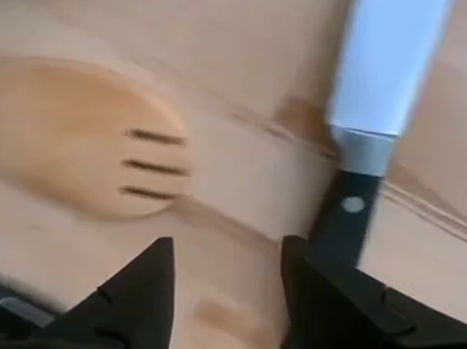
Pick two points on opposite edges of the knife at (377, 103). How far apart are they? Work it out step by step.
True size ≈ 2.6 cm
Opposite edges: (335, 90), (411, 114)
Size in pixels = √((411 − 335)² + (114 − 90)²) = 80 px
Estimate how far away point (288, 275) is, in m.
0.097
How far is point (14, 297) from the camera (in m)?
0.205
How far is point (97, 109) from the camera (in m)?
0.159
